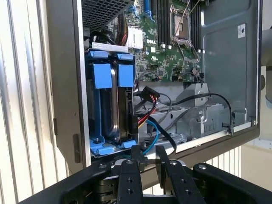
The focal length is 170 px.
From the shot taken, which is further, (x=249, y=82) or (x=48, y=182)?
(x=249, y=82)

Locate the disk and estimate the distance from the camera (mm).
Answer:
(113,108), 203 mm

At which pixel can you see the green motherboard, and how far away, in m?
(160, 56), 0.409 m

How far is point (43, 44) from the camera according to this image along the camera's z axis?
11.53 inches

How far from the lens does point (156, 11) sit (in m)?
0.39

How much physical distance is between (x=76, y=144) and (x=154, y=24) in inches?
13.23

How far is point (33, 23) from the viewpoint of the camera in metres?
0.28

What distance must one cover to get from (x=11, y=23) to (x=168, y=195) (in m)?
0.34

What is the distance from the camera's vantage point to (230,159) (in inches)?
26.41

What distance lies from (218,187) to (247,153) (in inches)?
63.73

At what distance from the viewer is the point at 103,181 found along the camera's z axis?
4.02 inches

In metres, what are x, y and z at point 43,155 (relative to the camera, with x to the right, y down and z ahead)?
(-0.169, 0.093, 0.302)

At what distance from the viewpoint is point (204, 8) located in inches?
19.10

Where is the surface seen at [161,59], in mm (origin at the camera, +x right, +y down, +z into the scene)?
(61, -108, 411)

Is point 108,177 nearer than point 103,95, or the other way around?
point 108,177

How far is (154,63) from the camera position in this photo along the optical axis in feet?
1.31

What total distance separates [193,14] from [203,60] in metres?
0.13

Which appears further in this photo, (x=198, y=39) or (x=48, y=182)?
(x=198, y=39)

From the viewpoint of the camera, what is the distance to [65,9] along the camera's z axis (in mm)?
175
